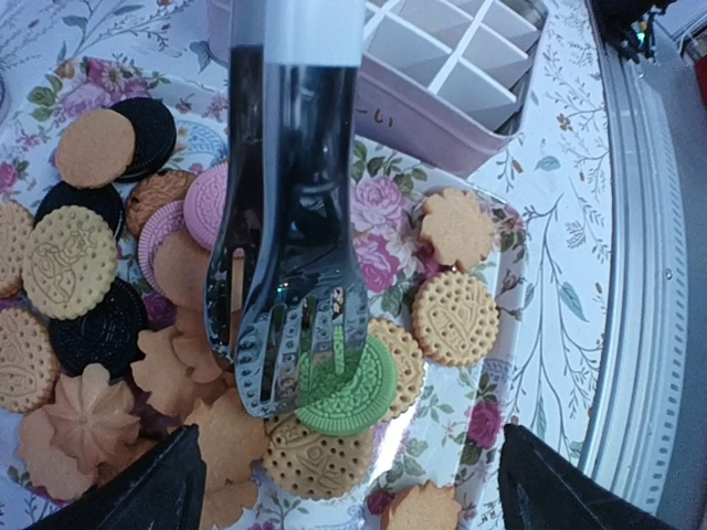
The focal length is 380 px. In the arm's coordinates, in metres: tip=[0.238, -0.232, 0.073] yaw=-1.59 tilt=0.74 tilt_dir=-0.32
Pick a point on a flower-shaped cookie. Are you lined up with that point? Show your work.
Flower-shaped cookie: pixel (94, 424)
Spot straight below the gripper: (325, 427)
Error right in the picture: about -0.089 m
Error up in the picture: about -0.005 m
Picture right, in the arm's axes = (cos(yaw), sin(yaw)) = (cos(-1.59), sin(-1.59)) = (-0.019, -1.000)
Picture up, in the arm's axes = (-sin(yaw), cos(yaw)) = (1.000, -0.019)
Move = error right * picture right + error up * picture up = -0.089 * (-0.019, -1.000) + (-0.005) * (1.000, -0.019) = (-0.003, 0.089) m
Goal = tip + move = (0.238, -0.232) + (-0.003, 0.089) = (0.235, -0.143) m
Distance to move = sqrt((-0.003)^2 + 0.089^2) = 0.089 m
Lined up (within 0.02 m)? 0.089 >= 0.02, so no
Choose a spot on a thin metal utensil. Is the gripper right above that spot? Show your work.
Thin metal utensil: pixel (313, 292)
Spot straight below the gripper: (325, 427)
Error right in the picture: about -0.013 m
Error up in the picture: about 0.041 m
Picture right, in the arm's axes = (cos(yaw), sin(yaw)) = (cos(-1.59), sin(-1.59)) = (-0.019, -1.000)
Picture up, in the arm's axes = (-sin(yaw), cos(yaw)) = (1.000, -0.019)
Move = error right * picture right + error up * picture up = -0.013 * (-0.019, -1.000) + 0.041 * (1.000, -0.019) = (0.041, 0.012) m
Goal = tip + move = (0.238, -0.232) + (0.041, 0.012) = (0.279, -0.220) m
Distance to move = sqrt(0.041^2 + 0.012^2) = 0.043 m
Lined up (within 0.02 m)? 0.043 >= 0.02, so no
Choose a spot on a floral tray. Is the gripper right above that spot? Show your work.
Floral tray: pixel (445, 441)
Spot straight below the gripper: (325, 427)
Error right in the picture: about 0.066 m
Error up in the picture: about -0.019 m
Picture right, in the arm's axes = (cos(yaw), sin(yaw)) = (cos(-1.59), sin(-1.59)) = (-0.019, -1.000)
Picture up, in the arm's axes = (-sin(yaw), cos(yaw)) = (1.000, -0.019)
Move = error right * picture right + error up * picture up = 0.066 * (-0.019, -1.000) + (-0.019) * (1.000, -0.019) = (-0.020, -0.066) m
Goal = tip + move = (0.238, -0.232) + (-0.020, -0.066) = (0.218, -0.298) m
Distance to move = sqrt((-0.020)^2 + (-0.066)^2) = 0.069 m
Lined up (within 0.02 m)? 0.069 >= 0.02, so no
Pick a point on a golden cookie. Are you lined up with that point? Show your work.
Golden cookie: pixel (455, 314)
Spot straight below the gripper: (325, 427)
Error right in the picture: about 0.067 m
Error up in the picture: about 0.045 m
Picture right, in the arm's axes = (cos(yaw), sin(yaw)) = (cos(-1.59), sin(-1.59)) = (-0.019, -1.000)
Picture up, in the arm's axes = (-sin(yaw), cos(yaw)) = (1.000, -0.019)
Move = error right * picture right + error up * picture up = 0.067 * (-0.019, -1.000) + 0.045 * (1.000, -0.019) = (0.044, -0.068) m
Goal = tip + move = (0.238, -0.232) + (0.044, -0.068) = (0.282, -0.300) m
Distance to move = sqrt(0.044^2 + (-0.068)^2) = 0.081 m
Lined up (within 0.02 m)? 0.081 >= 0.02, so no
